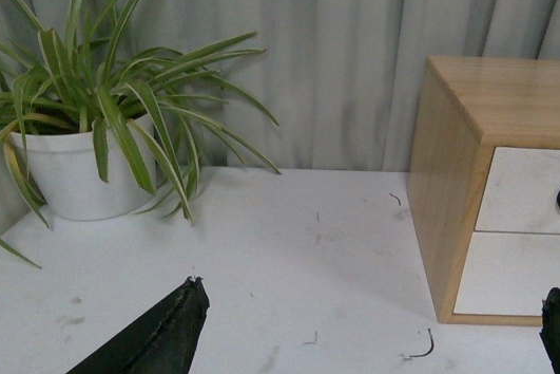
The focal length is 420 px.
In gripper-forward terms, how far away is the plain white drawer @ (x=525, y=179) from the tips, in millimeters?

Estimated 219 millimeters.

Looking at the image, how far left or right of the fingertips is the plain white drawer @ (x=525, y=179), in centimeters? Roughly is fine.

Close to 15 centimeters to the right.

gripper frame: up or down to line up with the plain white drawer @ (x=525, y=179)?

Move the gripper down.

